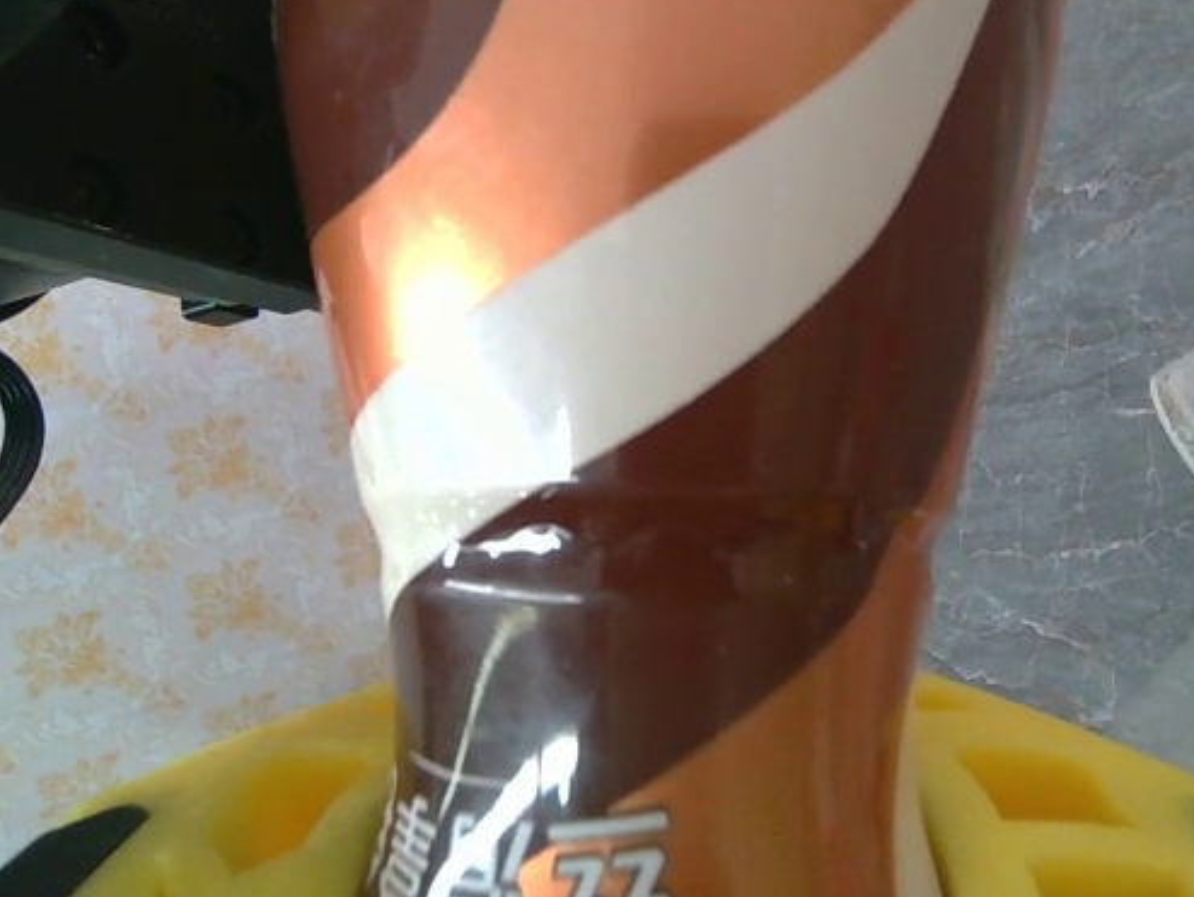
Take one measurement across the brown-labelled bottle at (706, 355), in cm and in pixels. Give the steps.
True size ≈ 4.4 cm
Edges: (337, 355), (984, 355)
Apparent size = 984 - 337 = 647 px
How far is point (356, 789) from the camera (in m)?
0.068
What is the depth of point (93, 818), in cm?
6.2
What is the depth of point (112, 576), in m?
0.568
